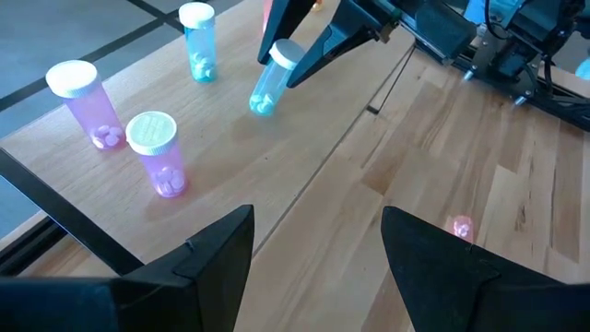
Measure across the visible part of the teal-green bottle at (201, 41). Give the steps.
Physical size ≈ 2.4 cm
Edge pixels: (186, 45), (215, 38)
Size in the image = √((215 − 186)² + (45 − 38)²) = 30 px
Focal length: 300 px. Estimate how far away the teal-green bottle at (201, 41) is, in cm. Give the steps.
Distance = focal length × physical size ÷ size in the image = 300 × 2.4 ÷ 30 = 24.0 cm
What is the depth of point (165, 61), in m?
0.278
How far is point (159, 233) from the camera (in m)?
0.192
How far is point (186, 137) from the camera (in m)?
0.235
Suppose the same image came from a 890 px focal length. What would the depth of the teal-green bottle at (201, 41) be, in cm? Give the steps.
Distance = focal length × physical size ÷ size in the image = 890 × 2.4 ÷ 30 = 71.2 cm
